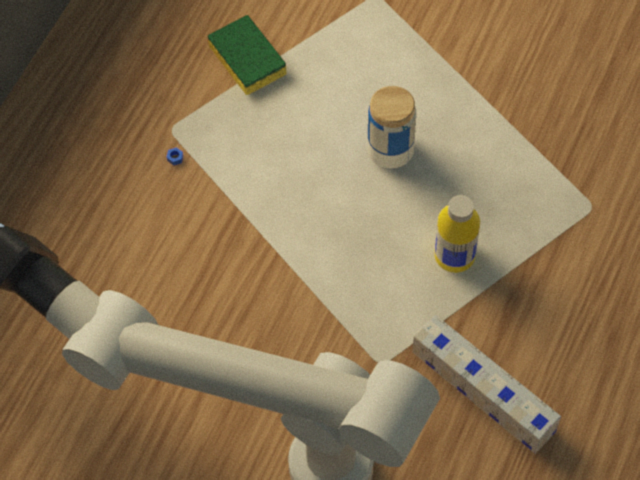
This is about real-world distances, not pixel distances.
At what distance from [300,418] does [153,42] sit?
2.339 ft

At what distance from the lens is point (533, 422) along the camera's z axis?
1811mm

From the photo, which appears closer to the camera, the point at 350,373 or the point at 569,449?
the point at 350,373

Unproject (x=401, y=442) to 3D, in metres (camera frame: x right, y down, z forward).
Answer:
(0.081, 0.202, 1.567)

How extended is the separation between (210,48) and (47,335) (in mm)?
466

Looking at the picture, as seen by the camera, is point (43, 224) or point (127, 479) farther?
point (43, 224)

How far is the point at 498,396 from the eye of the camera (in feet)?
5.995

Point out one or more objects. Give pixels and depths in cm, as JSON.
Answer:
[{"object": "jar", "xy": [391, 127], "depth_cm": 194.9}, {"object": "sponge", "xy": [247, 54], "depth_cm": 209.6}]

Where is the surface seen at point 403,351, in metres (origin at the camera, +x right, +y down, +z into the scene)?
(0.101, 0.135, 1.907)

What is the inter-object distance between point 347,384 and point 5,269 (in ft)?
1.295

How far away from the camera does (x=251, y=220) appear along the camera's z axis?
1.999 metres

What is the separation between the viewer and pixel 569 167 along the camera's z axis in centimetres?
203.3

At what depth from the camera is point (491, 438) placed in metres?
1.850

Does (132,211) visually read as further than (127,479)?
Yes

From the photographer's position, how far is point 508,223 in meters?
1.991

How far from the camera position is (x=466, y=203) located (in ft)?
6.126

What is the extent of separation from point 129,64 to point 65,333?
0.528 meters

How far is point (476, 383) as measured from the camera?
6.023 feet
